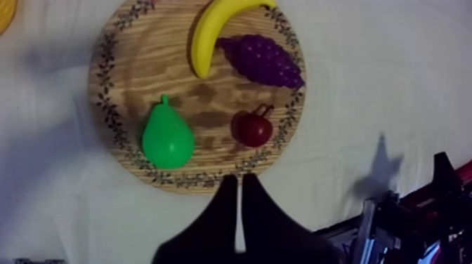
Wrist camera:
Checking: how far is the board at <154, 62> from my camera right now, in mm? ~366 millimeters.
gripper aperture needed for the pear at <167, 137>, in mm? ~67 millimeters.
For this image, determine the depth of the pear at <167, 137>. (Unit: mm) ~336 millimeters.
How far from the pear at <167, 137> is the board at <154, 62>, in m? ~0.114 meters.
